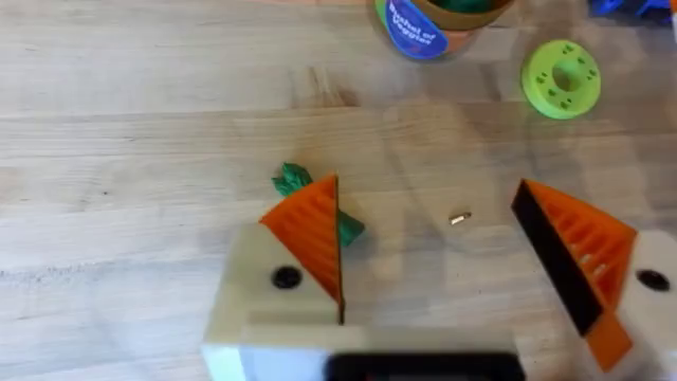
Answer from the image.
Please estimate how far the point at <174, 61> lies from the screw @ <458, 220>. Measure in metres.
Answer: About 0.337 m, straight-line.
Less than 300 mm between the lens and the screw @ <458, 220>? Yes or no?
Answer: No.
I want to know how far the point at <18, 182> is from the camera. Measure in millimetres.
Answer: About 346 mm from the camera.
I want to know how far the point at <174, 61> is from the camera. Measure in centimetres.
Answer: Approximately 39.3 cm.
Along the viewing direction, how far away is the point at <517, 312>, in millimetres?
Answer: Roughly 393 mm from the viewpoint.
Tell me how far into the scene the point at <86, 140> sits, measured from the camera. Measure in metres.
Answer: The depth is 0.366 m.
